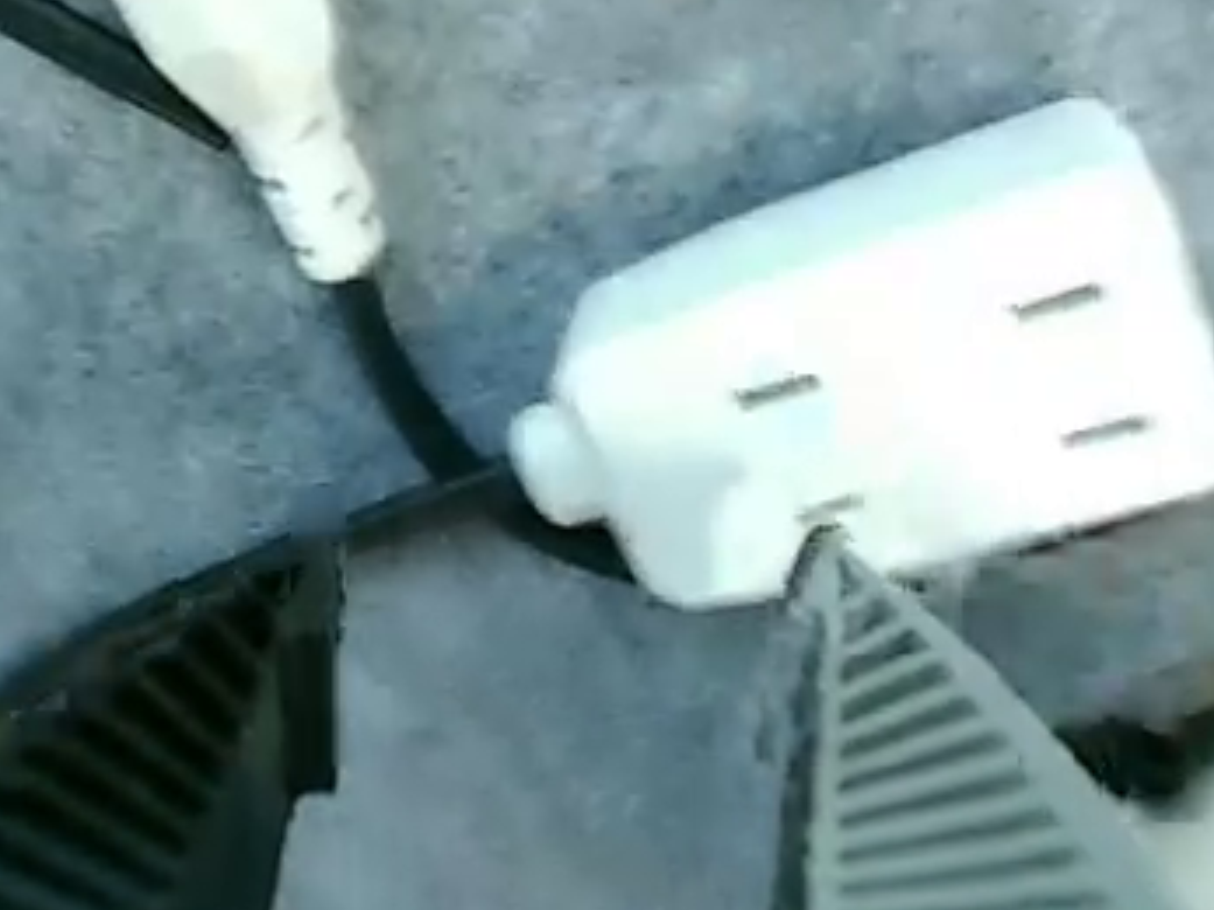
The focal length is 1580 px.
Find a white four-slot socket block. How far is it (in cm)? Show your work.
Pixel: (949, 355)
Endpoints: (531, 489), (1191, 278)
Size in pixels = sqrt((1191 - 531)**2 + (489 - 278)**2) = 693 px
Real size ~ 6.5 cm
Depth = focal length * real size / size in pixels = 1580 * 6.5 / 693 = 14.8 cm
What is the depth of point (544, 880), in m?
0.202
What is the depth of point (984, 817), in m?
0.096
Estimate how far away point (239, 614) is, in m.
0.123
